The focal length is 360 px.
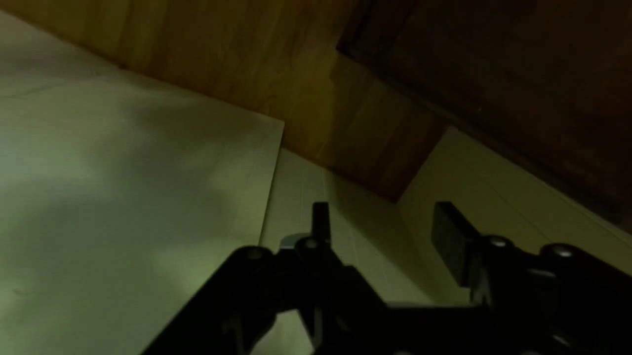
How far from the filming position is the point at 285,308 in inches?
4.70

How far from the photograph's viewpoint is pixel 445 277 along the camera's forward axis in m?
0.940

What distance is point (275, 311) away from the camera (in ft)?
0.387

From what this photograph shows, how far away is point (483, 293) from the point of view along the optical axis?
104 mm

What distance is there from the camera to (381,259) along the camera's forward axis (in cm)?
90.5

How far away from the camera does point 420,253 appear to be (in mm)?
1048

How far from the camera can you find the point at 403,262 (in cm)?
95.2
